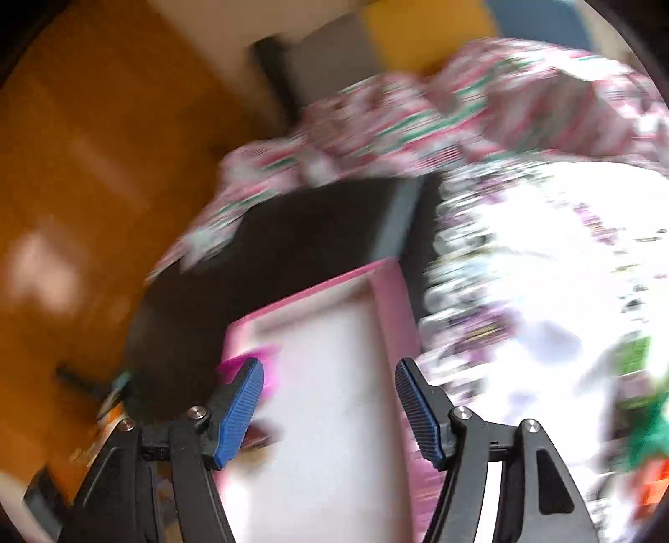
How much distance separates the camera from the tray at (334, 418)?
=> About 20.5cm from the camera.
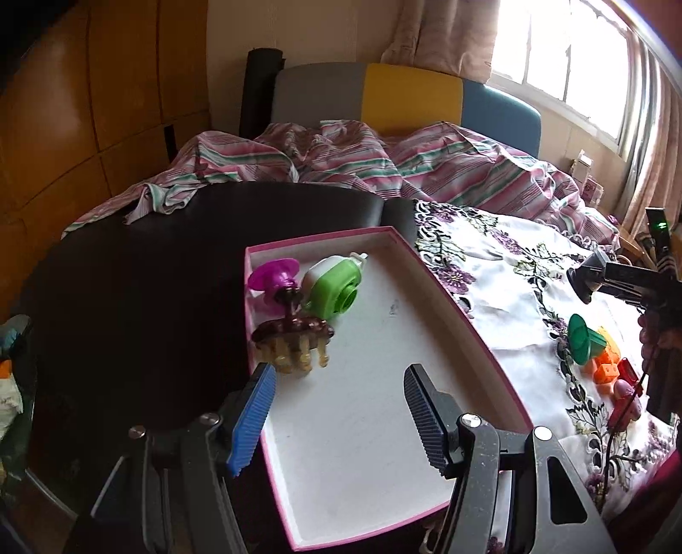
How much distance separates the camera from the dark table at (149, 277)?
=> About 31.1cm from the camera.
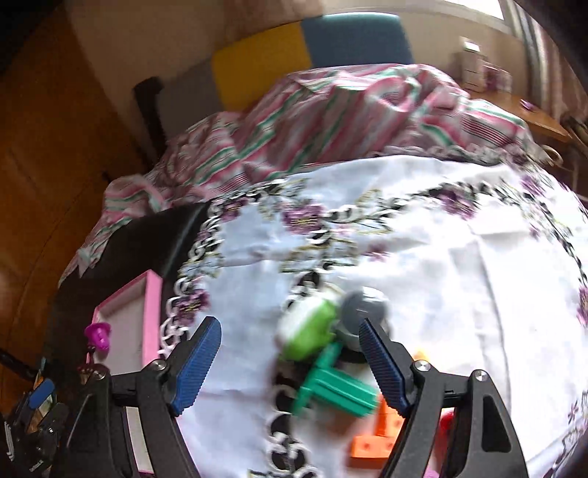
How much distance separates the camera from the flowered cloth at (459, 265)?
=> About 20.7cm from the camera.
